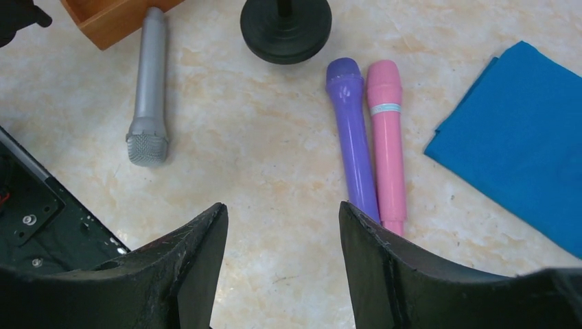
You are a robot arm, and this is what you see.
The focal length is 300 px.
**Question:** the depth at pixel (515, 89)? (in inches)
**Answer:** ~14.8 inches

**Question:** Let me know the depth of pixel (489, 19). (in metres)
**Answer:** ~0.430 metres

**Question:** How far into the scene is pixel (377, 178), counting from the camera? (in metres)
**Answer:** ~0.357 metres

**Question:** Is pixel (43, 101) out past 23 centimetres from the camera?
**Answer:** yes

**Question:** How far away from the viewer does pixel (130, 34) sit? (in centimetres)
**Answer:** ~44.2 centimetres

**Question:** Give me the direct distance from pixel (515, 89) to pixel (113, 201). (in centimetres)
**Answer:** ~53.6 centimetres

